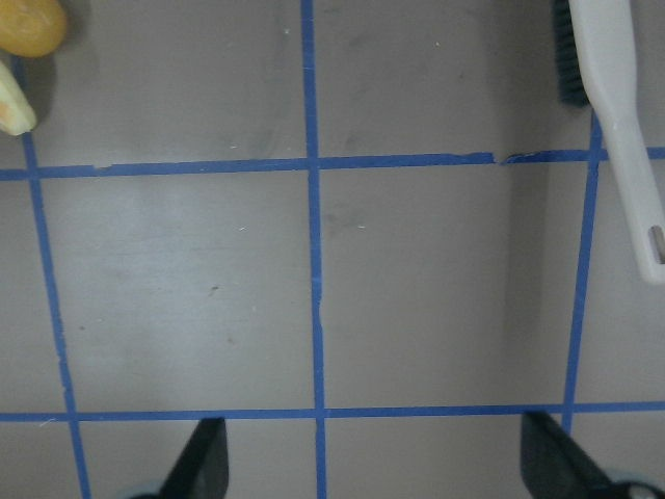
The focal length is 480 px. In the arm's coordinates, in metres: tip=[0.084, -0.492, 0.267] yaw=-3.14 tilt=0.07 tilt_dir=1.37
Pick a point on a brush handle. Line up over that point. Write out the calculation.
Brush handle: at (601, 21)
Going straight down, the gripper lands at: (354, 261)
Gap right in the image ~ 0.173 m
Gap up in the image ~ 0.179 m
Image right, in the arm's axes = (cos(yaw), sin(yaw)) = (cos(-3.14), sin(-3.14)) = (-1.000, -0.002)
Image up, in the arm's axes = (-sin(yaw), cos(yaw)) = (0.002, -1.000)
Move = gap right * image right + gap up * image up = 0.173 * (-1.000, -0.002) + 0.179 * (0.002, -1.000) = (-0.173, -0.179) m
New position = tip + move = (0.084, -0.492) + (-0.173, -0.179) = (-0.089, -0.671) m
Distance to move = sqrt((-0.173)**2 + (-0.179)**2) = 0.249 m
Lined up already (within 0.02 m)? 0.249 >= 0.02, so no
